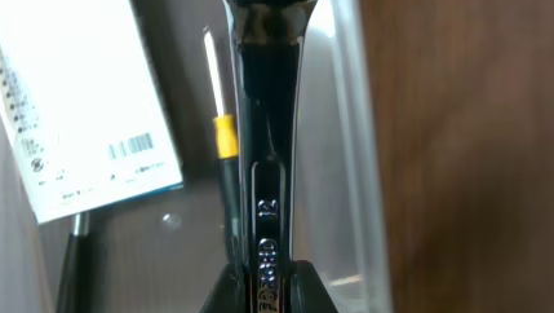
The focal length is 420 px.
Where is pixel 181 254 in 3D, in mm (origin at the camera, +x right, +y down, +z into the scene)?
(-58, 59, 256)

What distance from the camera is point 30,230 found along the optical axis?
242mm

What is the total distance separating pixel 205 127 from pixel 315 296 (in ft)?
0.621

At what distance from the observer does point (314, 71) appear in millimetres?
257

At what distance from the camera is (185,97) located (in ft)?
0.813

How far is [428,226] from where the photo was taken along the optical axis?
27.7 cm

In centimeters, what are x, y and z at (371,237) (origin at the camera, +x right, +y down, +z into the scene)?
(6.0, 5.1, 27.2)

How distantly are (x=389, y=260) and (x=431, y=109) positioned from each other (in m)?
0.101

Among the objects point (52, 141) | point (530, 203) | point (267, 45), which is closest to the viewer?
point (267, 45)

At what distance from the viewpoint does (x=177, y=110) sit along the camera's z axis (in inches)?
9.75

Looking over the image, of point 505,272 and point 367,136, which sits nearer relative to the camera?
point 367,136

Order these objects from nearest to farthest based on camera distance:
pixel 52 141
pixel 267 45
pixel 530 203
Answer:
pixel 267 45 < pixel 52 141 < pixel 530 203

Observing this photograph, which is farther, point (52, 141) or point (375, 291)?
point (375, 291)

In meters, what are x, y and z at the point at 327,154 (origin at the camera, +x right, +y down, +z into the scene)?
(0.031, -0.001, 0.264)

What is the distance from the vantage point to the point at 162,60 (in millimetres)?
244

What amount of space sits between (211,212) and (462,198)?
0.164 metres

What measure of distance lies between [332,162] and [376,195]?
0.119ft

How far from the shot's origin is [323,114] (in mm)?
261

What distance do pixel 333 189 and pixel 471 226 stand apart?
0.098m

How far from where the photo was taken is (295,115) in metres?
0.077

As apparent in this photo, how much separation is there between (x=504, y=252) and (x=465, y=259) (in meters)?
0.029

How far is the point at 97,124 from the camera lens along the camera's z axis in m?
0.203

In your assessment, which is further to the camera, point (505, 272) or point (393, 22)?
point (505, 272)
